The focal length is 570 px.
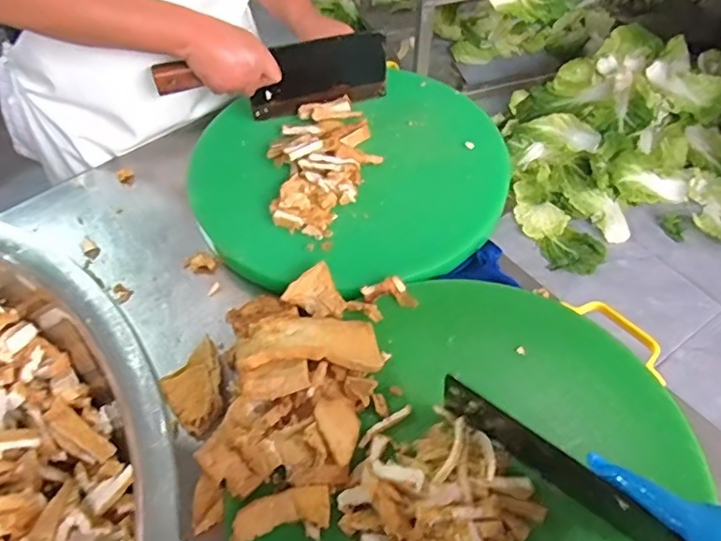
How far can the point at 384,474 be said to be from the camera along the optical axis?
46.9cm

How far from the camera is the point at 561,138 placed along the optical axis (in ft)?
6.203

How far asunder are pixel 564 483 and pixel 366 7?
2.163 m

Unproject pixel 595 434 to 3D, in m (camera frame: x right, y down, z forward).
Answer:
(0.216, 0.152, 0.525)

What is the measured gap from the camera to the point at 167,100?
0.769 m

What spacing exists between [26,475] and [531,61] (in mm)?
2443

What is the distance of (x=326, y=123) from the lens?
760 mm

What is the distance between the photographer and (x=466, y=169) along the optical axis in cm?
72.4

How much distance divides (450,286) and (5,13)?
540mm

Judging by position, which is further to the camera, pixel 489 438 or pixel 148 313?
pixel 148 313

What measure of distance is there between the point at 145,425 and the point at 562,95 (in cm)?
195.4

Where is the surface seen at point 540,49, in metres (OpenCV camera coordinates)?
(0.762, -0.937, 2.406)

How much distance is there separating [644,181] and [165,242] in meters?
1.653

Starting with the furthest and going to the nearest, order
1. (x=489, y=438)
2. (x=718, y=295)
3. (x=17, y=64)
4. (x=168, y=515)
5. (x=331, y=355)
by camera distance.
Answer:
(x=718, y=295) > (x=17, y=64) > (x=331, y=355) > (x=489, y=438) > (x=168, y=515)

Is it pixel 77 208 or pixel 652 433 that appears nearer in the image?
pixel 652 433

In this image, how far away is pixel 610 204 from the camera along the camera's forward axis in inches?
70.44

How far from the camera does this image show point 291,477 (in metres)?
0.496

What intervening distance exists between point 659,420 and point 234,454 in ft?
1.283

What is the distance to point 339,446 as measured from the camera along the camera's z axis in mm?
497

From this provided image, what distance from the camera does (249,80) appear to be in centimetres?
70.3

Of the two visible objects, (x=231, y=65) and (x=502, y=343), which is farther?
(x=231, y=65)

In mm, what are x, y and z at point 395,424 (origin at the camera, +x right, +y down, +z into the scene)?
(33, 143, 529)

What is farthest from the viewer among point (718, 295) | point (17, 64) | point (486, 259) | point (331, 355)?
point (718, 295)
